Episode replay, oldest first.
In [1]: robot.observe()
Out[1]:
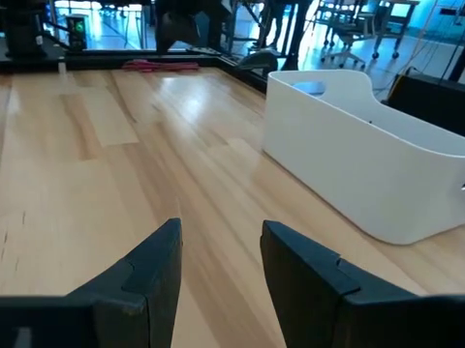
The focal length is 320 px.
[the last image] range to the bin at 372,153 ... 22.6 cm.
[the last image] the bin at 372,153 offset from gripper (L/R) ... 11.8 cm to the right.
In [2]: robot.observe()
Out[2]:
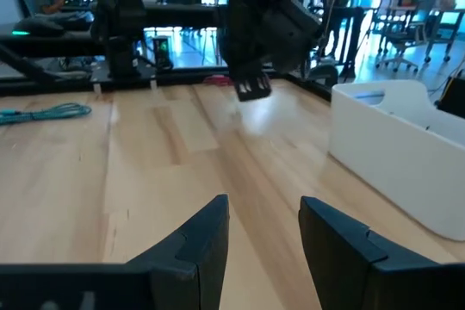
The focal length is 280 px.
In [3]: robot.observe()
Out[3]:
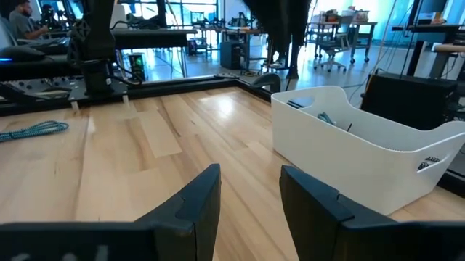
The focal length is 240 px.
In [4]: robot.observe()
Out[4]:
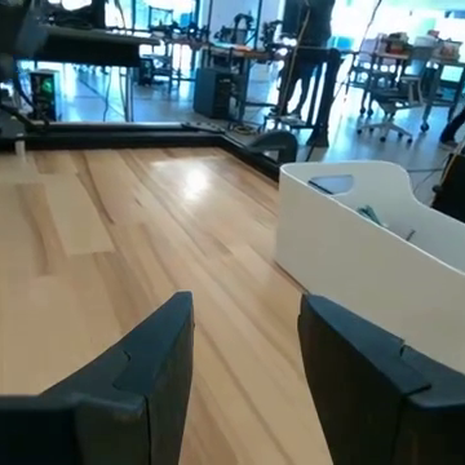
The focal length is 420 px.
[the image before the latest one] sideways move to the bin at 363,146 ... 11.4 cm to the right.
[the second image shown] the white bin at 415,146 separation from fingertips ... 18.8 cm.
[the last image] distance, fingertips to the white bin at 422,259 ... 16.0 cm.
